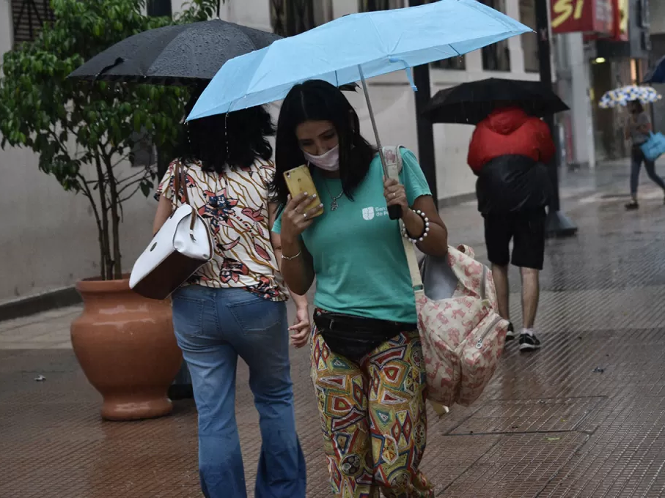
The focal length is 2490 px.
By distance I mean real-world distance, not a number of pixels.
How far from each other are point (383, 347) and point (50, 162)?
23.6 ft

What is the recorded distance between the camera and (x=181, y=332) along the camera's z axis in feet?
29.5

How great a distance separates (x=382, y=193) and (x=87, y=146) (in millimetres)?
6542

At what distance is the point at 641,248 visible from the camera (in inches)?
1125

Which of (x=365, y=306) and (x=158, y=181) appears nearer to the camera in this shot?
(x=365, y=306)

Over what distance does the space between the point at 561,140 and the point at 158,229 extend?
2352 inches

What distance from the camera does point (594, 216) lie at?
126 feet

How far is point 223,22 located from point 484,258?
1582 centimetres

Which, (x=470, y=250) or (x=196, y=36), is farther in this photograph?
(x=196, y=36)

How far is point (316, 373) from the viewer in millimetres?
8103

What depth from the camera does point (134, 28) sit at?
14.6m

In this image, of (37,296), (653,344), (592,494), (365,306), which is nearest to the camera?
(365,306)

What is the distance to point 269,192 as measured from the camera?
8.89 meters

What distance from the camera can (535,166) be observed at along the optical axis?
1652 cm

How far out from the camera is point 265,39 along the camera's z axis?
12.2 metres

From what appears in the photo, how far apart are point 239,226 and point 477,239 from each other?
24.3 m

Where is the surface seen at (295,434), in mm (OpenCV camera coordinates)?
(-139, 703, 9424)

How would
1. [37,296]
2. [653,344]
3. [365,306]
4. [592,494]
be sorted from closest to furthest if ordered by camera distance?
[365,306] < [592,494] < [653,344] < [37,296]

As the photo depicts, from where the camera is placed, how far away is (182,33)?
1185 cm

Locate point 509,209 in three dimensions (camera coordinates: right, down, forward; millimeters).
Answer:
(1173, -264, 16456)

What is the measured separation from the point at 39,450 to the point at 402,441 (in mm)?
5912

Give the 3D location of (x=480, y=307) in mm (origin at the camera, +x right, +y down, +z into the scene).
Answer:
(460, 183, 7729)

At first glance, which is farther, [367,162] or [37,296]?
[37,296]
